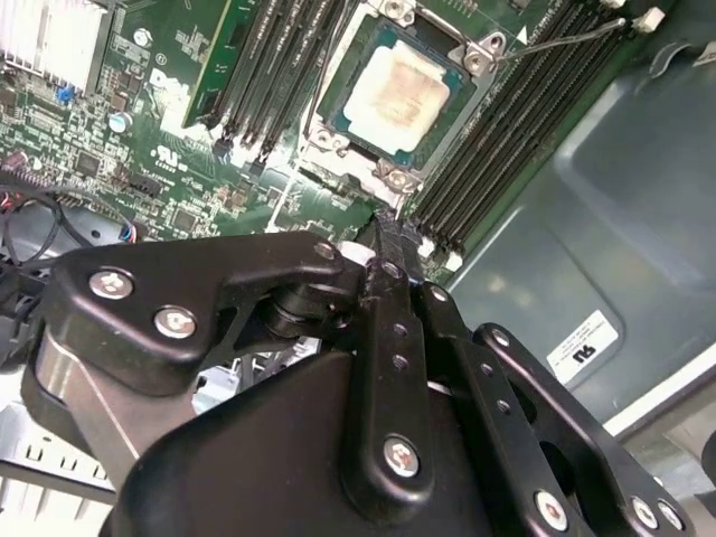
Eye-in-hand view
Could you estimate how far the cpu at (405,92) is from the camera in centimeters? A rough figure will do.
22
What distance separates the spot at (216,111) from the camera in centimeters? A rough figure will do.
22
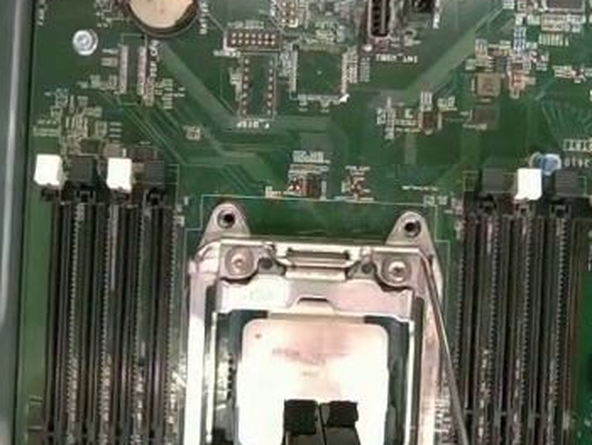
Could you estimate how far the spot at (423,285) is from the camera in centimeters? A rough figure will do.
20
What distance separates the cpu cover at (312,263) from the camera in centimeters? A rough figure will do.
20
